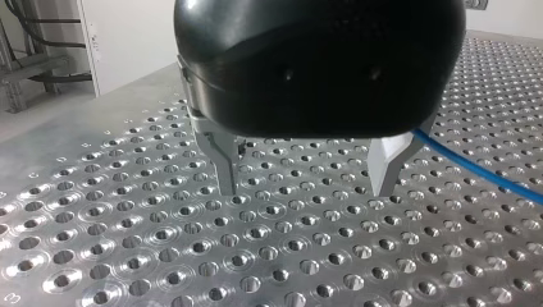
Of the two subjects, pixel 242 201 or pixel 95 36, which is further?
pixel 95 36

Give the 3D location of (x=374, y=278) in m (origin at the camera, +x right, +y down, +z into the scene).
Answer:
(0.044, 0.051, 0.171)

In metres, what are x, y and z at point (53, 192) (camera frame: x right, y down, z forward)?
(-0.118, 0.016, 0.208)

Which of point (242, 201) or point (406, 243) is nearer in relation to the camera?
point (406, 243)

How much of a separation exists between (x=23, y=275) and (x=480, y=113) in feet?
1.12

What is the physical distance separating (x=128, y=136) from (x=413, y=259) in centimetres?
19.4

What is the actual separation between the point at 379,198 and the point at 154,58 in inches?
57.08

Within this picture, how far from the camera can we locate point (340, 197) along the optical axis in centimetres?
22.0

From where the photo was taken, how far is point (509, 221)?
0.691 feet

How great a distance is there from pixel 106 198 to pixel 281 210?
3.64 inches

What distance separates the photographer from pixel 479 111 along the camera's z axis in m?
0.34

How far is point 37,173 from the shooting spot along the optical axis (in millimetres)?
223

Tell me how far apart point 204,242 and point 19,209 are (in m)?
0.10

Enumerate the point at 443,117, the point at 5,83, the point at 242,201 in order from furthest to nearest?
the point at 5,83 > the point at 443,117 > the point at 242,201

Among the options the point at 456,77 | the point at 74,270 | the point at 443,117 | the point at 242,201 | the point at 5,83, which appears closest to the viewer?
the point at 74,270

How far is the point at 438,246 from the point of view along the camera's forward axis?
191 millimetres

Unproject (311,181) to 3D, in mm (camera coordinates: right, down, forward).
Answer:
(22, 11, 233)

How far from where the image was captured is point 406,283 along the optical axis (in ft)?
0.56

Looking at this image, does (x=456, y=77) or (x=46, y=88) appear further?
(x=46, y=88)

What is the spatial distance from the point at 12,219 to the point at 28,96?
2018mm

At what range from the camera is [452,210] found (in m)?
0.22

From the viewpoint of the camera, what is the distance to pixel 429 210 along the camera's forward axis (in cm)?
21.5

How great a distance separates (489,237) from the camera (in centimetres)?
19.9
